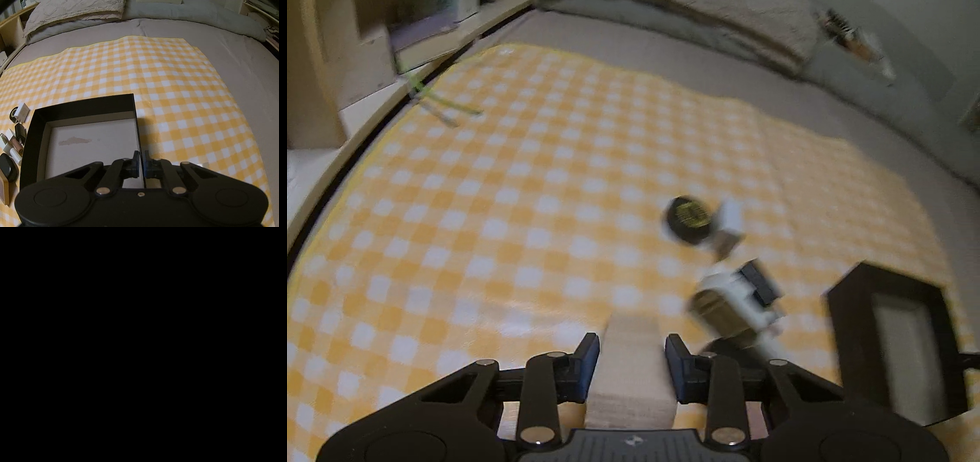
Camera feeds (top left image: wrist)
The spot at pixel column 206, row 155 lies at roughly 22 cm from the camera.
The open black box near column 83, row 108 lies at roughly 21 cm from the camera.
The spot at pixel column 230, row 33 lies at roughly 63 cm from the camera.
